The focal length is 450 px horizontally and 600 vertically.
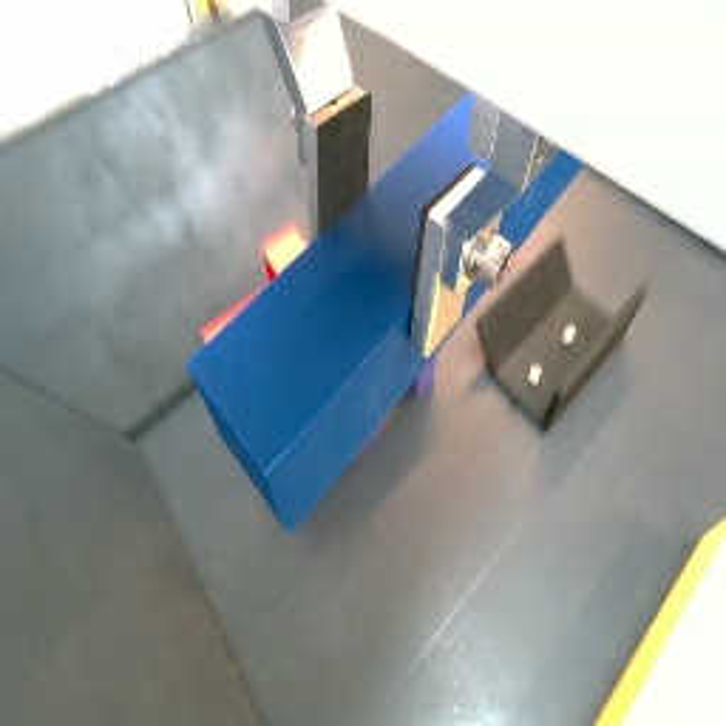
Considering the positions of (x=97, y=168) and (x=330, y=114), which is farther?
(x=97, y=168)

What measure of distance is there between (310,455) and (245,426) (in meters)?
0.02

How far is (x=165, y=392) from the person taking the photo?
0.40 metres

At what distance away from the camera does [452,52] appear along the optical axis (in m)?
0.07

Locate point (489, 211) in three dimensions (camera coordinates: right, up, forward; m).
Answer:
(0.037, 0.032, 0.122)

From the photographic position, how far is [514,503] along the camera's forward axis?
34.9 centimetres

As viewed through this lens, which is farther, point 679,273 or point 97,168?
point 679,273

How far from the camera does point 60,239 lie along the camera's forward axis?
14.01 inches

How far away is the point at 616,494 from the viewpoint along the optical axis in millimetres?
348

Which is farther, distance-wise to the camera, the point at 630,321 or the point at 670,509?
the point at 630,321

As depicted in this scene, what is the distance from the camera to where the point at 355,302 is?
0.504 feet

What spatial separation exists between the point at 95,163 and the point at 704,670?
1.623 ft

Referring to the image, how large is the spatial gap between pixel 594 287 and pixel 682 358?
0.09 m

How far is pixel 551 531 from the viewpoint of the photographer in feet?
1.11

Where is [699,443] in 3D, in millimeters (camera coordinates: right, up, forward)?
(285, -48, 363)

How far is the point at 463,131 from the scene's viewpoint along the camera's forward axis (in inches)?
7.49

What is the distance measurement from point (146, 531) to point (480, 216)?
0.31m

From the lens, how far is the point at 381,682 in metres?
0.30

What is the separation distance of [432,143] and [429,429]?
227 millimetres

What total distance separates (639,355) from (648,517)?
12.0cm

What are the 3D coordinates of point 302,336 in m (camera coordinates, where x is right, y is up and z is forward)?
(-0.017, 0.008, 0.148)

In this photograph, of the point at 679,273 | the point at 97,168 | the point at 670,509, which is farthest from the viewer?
the point at 679,273

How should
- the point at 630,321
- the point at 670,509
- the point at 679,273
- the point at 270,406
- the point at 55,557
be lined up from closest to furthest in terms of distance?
the point at 270,406 < the point at 55,557 < the point at 670,509 < the point at 630,321 < the point at 679,273
